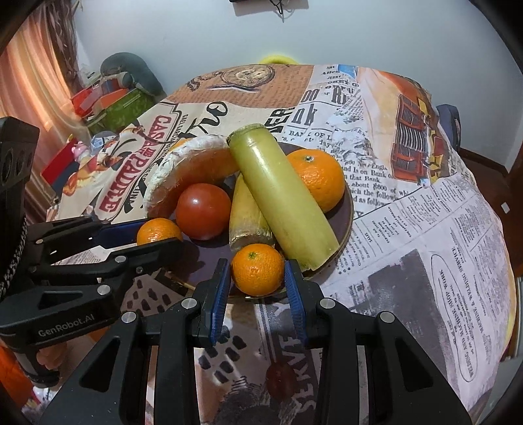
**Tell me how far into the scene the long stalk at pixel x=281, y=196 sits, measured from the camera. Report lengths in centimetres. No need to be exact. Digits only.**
13

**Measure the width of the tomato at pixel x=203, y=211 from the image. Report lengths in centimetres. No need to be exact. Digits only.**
5

